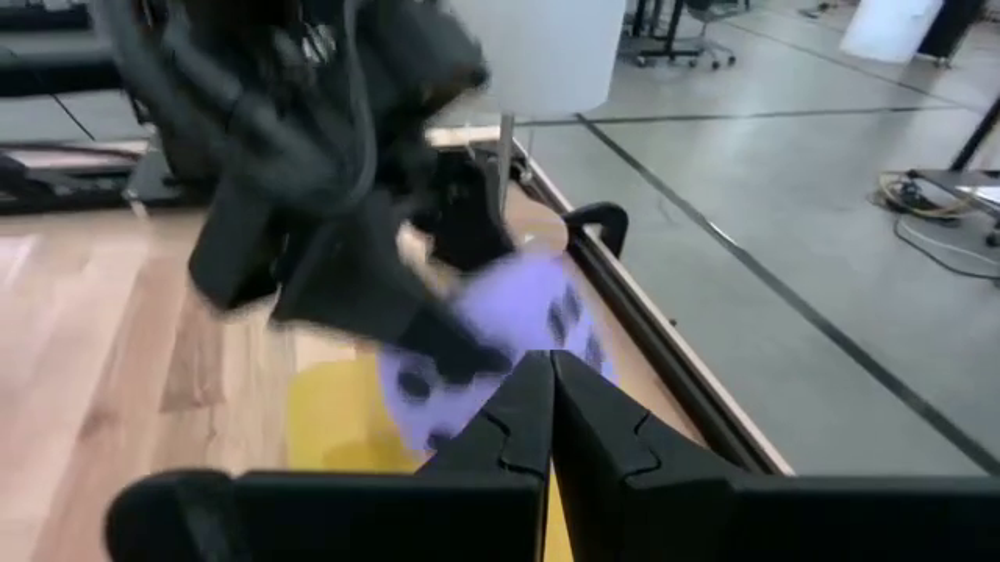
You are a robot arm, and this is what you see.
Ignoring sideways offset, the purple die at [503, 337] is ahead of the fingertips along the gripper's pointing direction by eight centimetres.
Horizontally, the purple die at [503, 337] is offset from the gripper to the left.
